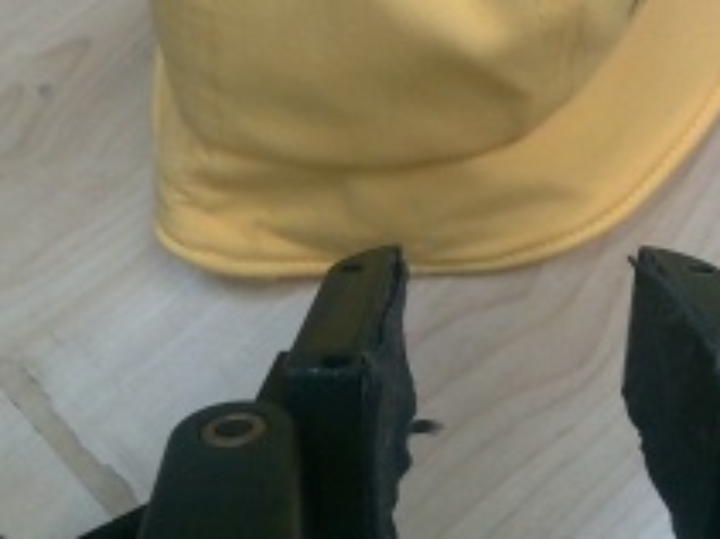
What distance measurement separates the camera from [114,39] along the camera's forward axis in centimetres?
25.3

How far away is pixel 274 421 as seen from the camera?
75 mm

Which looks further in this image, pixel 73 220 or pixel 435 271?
pixel 73 220

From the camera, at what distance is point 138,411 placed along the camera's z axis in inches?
8.46

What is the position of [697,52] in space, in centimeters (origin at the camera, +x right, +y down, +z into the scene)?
(9.6, -6.2, 20.1)

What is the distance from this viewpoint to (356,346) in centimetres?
8.2

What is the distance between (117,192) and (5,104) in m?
0.05

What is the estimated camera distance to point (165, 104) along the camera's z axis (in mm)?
210

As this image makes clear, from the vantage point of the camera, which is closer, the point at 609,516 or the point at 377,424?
the point at 377,424

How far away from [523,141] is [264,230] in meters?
0.07

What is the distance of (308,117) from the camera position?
0.17 m

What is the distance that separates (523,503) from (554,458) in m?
0.01

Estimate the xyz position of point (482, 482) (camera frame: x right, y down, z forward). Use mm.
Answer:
(33, 56, 192)

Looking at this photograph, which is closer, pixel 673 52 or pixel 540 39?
pixel 540 39

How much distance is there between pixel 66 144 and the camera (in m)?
0.24

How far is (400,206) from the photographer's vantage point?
7.47 inches

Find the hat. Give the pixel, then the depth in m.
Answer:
(445, 46), 0.148 m

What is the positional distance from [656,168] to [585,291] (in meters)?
0.04
